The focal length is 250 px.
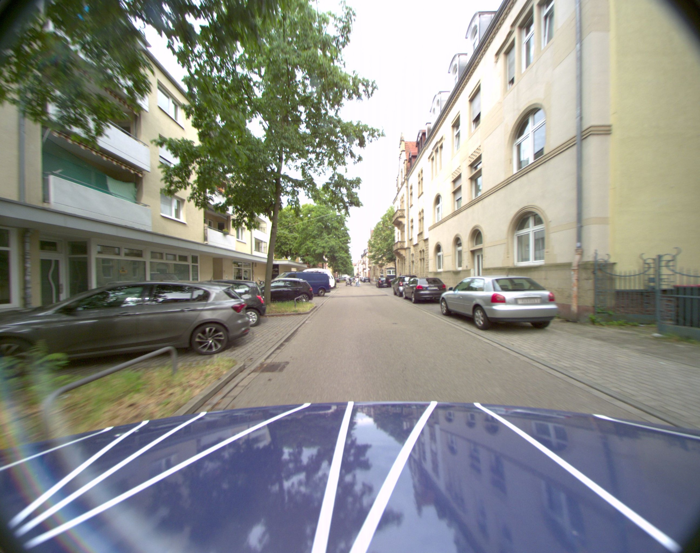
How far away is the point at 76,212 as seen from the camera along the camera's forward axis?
27.4 feet

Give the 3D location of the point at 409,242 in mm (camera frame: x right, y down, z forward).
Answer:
(6382, -4008, 26993)

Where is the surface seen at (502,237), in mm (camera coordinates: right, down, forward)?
(6533, -1821, 10646)

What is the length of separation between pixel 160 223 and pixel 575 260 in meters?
17.2

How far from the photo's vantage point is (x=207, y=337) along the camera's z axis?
4935mm

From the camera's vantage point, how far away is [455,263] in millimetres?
15676

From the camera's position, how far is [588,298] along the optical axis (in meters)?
6.74

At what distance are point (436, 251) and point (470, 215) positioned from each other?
235 inches

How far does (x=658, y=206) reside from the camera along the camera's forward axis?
649cm

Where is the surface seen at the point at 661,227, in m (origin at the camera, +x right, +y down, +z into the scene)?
(8.20, -1.37, 6.50)

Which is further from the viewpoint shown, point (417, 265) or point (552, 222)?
point (417, 265)

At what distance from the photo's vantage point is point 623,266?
21.4 feet

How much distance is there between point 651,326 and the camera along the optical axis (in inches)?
251

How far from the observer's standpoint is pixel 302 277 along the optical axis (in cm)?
1877

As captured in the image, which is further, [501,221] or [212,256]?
[212,256]

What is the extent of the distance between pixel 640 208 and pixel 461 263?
921 centimetres

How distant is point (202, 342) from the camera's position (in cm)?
501

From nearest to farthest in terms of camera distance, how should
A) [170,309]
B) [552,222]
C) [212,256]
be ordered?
[170,309] → [552,222] → [212,256]

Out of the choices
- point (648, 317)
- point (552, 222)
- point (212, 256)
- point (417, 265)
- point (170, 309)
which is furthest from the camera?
point (417, 265)

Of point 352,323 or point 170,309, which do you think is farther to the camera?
point 352,323

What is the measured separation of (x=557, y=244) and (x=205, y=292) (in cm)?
1007

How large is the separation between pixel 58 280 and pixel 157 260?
364cm

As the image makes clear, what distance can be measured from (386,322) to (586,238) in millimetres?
6163
